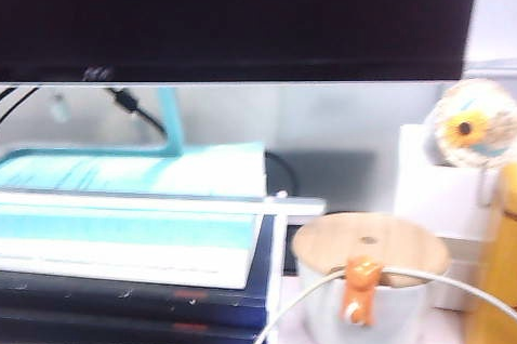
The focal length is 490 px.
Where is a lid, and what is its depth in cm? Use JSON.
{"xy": [393, 241], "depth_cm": 34.7}
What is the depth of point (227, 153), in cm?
47.7
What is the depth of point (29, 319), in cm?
36.9
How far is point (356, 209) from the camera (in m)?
0.572
